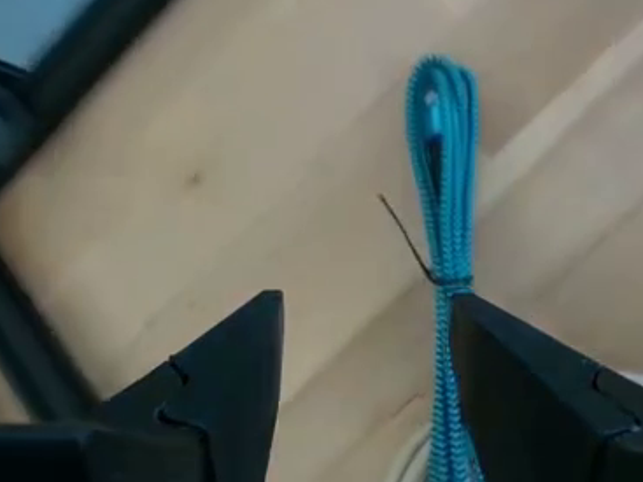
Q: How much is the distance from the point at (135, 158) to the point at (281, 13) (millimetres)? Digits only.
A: 88
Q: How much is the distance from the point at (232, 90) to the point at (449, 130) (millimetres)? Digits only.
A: 92
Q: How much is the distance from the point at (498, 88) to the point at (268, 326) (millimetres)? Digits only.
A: 153
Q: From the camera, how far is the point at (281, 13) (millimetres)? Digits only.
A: 228
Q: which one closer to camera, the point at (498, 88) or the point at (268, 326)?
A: point at (268, 326)
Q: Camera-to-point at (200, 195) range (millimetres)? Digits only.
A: 236
